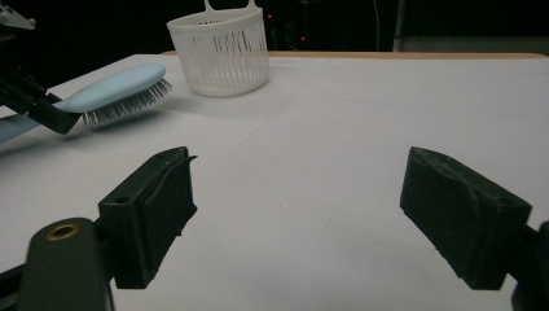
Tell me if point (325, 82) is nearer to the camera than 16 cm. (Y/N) N
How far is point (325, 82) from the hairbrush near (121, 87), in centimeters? 25.2 cm
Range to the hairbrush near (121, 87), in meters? 0.322 m
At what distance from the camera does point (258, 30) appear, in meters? 0.352 m
